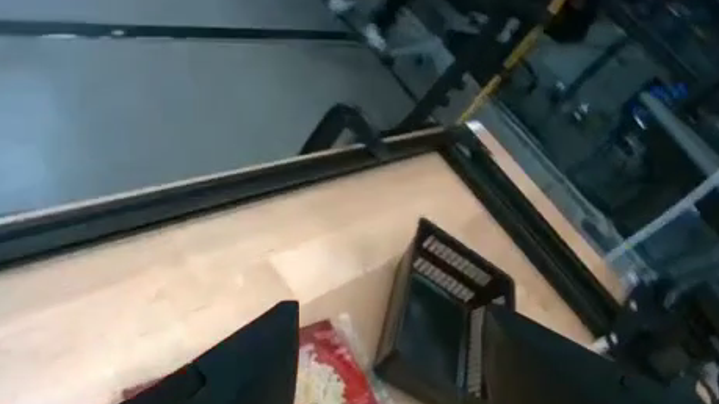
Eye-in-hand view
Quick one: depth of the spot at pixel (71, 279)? 304 mm
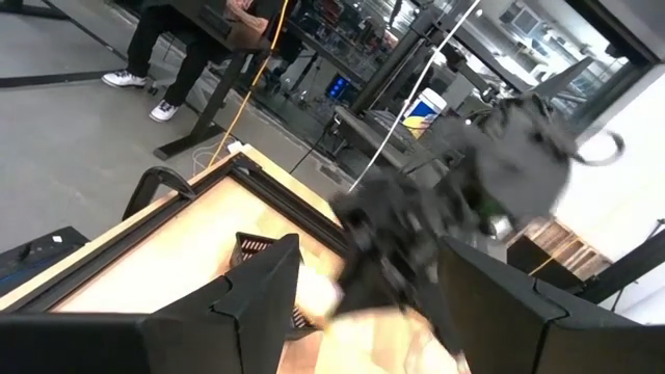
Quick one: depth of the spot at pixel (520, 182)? 239 mm
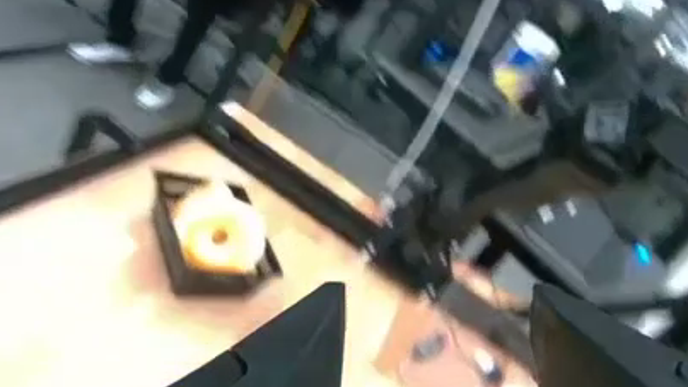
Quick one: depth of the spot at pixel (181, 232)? 567 mm
